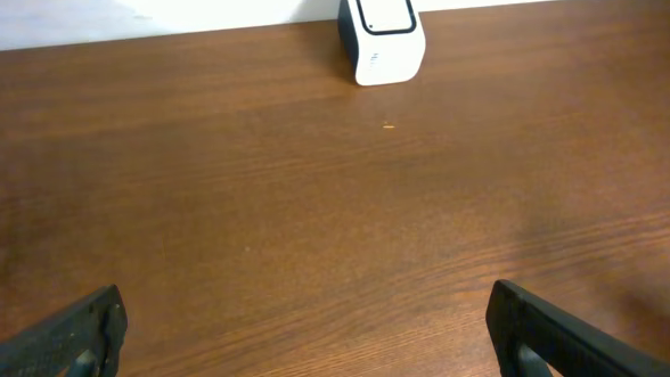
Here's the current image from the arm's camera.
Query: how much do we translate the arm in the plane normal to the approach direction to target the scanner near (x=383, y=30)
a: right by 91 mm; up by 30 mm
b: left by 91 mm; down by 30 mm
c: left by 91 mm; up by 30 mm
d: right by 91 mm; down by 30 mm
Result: a: right by 91 mm; up by 30 mm
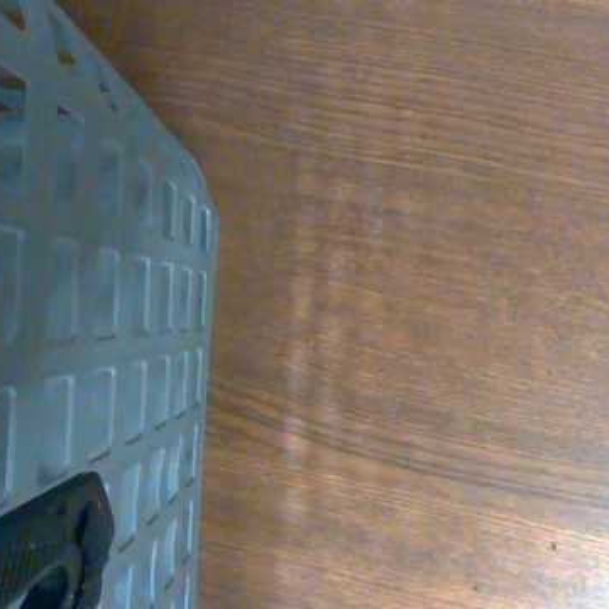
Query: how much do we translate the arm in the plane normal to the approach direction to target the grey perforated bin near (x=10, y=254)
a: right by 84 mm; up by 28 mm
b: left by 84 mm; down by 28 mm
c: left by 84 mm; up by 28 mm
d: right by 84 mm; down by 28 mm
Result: c: left by 84 mm; up by 28 mm
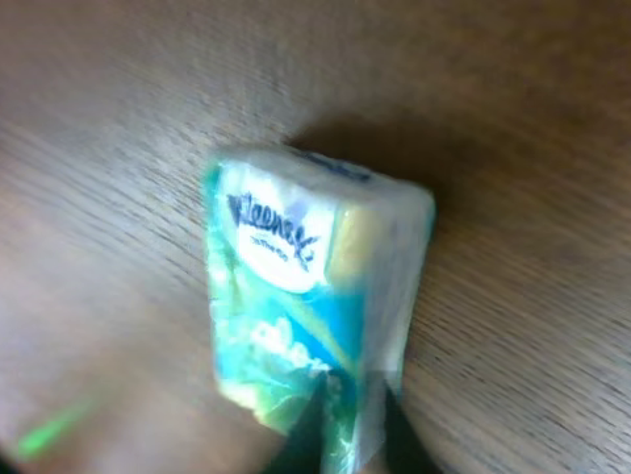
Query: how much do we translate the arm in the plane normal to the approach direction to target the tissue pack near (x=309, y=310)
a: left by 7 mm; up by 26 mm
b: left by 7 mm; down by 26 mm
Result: a: left by 7 mm; up by 26 mm
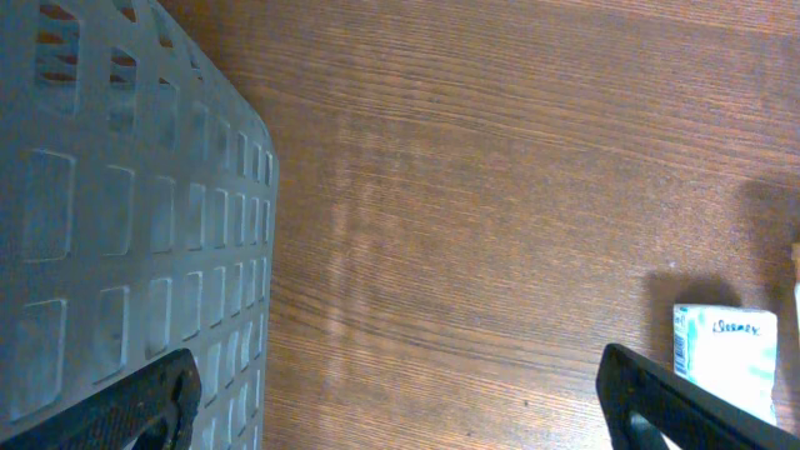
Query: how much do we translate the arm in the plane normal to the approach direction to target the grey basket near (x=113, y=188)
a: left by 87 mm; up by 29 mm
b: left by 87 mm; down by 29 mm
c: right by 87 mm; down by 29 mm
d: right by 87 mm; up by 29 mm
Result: a: left by 87 mm; up by 29 mm
